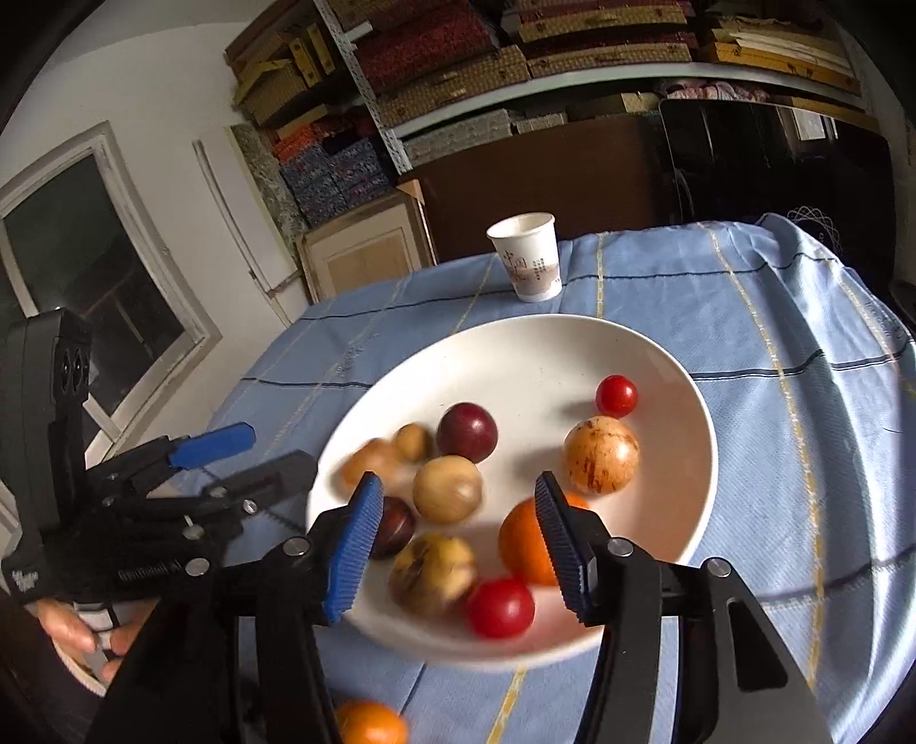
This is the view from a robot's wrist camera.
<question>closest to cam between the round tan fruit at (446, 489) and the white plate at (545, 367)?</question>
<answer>the round tan fruit</answer>
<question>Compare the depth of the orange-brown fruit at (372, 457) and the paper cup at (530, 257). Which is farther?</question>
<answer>The paper cup is the more distant one.</answer>
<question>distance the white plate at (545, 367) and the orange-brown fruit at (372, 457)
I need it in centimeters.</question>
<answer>Somewhere around 14.8 cm.</answer>
